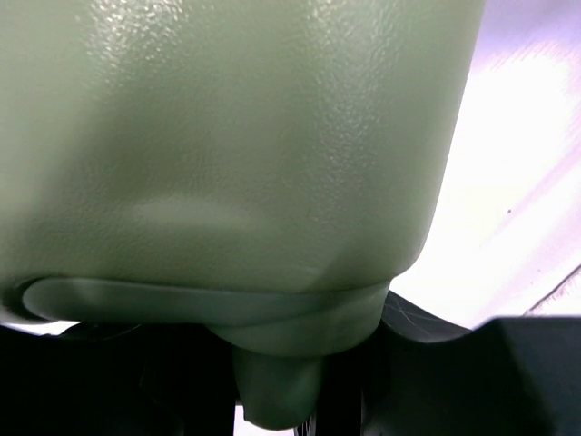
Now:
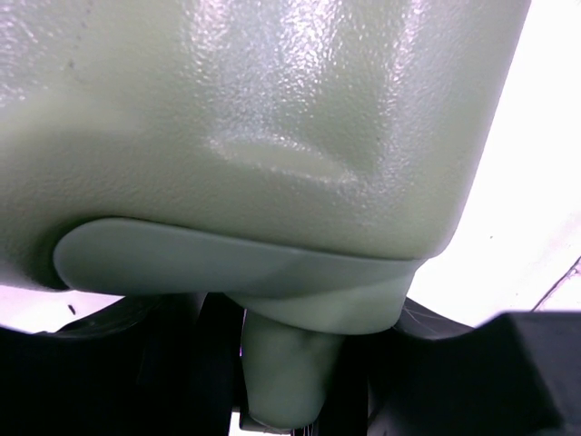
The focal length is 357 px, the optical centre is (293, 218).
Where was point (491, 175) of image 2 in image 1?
[505, 147]
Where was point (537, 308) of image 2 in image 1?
[561, 286]
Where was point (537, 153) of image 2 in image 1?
[563, 118]
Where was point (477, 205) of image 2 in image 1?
[489, 180]
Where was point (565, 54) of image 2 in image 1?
out of view
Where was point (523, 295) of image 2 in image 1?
[544, 273]
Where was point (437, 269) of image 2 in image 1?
[444, 247]
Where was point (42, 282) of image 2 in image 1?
on the gripper
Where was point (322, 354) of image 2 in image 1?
on the gripper
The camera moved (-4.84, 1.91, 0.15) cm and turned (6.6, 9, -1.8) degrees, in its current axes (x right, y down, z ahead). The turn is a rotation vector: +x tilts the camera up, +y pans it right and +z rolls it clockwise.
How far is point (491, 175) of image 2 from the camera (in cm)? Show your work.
In image 1: (505, 147)
Lens distortion: small
Corrected for the turn = (505, 147) rotated by (-6.6, -9, 1.8) degrees = (434, 198)
Shift in x = 434 - 491 = -57 px
Pixels from centre = 434 - 293 = 141 px
Depth = (focal length * move right - pixels from centre * move ahead) / shift = (357 * (-4.84) - 141 * 0.15) / (-57) = (-1727.88 - 21.15) / (-57) = -1749.03 / (-57) = 30.7 cm
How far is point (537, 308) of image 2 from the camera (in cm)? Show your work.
In image 1: (561, 286)
Lens distortion: small
Corrected for the turn = (561, 286) rotated by (-6.6, -9, 1.8) degrees = (485, 328)
Shift in x = 485 - 537 = -52 px
Pixels from centre = 485 - 293 = 192 px
Depth = (focal length * move right - pixels from centre * move ahead) / shift = (357 * (-4.84) - 192 * 0.15) / (-52) = (-1727.88 - 28.8) / (-52) = -1756.68 / (-52) = 33.8 cm
